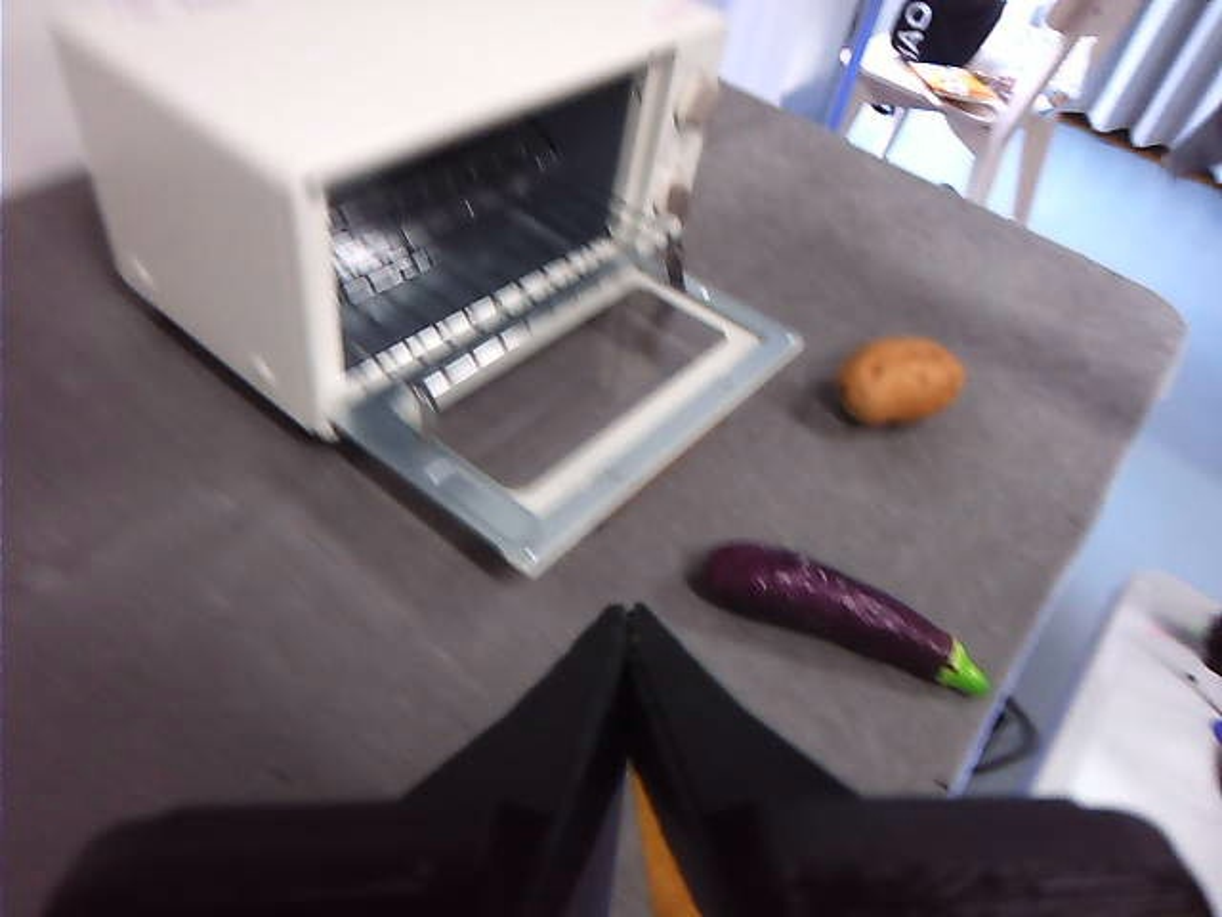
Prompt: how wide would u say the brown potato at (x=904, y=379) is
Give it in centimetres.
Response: Around 6.3 cm.

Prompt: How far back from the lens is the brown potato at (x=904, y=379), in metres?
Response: Around 0.606 m.

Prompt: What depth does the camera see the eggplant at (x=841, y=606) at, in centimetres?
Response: Around 48.4 cm.

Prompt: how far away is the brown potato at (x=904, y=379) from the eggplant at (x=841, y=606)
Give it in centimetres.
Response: Around 19.9 cm.

